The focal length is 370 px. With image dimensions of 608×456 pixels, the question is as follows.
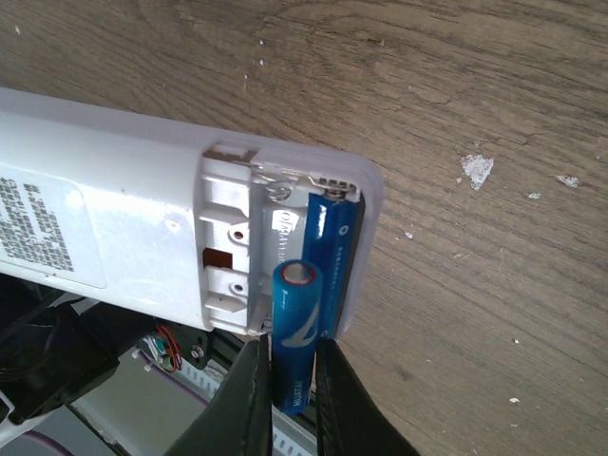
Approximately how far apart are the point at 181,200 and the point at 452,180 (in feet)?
0.593

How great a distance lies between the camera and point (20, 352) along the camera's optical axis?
311mm

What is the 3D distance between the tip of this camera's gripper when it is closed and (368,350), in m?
0.221

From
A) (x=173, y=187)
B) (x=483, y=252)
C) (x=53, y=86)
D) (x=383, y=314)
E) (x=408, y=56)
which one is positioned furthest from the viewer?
(x=53, y=86)

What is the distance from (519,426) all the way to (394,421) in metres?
0.098

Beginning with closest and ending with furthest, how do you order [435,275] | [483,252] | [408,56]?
[408,56] < [483,252] < [435,275]

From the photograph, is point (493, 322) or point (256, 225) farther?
point (493, 322)

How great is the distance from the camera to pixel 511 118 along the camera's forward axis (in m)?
0.188

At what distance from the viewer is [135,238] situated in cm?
8.3

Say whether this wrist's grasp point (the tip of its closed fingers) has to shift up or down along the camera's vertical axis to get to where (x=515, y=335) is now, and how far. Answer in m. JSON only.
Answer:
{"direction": "down", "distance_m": 0.034}

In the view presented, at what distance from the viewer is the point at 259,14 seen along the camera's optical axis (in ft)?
0.765

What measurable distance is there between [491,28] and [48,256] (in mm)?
205

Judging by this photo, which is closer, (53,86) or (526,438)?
(526,438)

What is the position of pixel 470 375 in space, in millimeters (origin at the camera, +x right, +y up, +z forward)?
(119, -105, 261)

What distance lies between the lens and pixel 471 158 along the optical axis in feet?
0.671

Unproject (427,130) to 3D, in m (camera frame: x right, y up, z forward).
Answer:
(0.071, 0.056, 0.211)

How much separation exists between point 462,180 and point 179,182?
0.182 m

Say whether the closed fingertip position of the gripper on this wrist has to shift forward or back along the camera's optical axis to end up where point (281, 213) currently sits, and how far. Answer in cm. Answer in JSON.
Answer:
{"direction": "back", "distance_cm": 1.7}

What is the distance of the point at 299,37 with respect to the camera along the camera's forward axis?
22.6cm

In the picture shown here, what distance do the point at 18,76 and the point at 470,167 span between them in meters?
0.464

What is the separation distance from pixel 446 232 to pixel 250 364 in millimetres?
184

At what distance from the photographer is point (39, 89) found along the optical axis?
388 mm

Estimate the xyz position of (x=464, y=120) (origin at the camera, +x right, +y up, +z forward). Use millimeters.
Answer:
(87, 58, 199)

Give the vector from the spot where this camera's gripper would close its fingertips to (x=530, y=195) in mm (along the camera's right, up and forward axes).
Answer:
(121, 52, 102)

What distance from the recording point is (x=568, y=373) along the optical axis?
8.84 inches

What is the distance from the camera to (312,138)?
9.83 inches

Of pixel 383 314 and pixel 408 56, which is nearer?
pixel 408 56
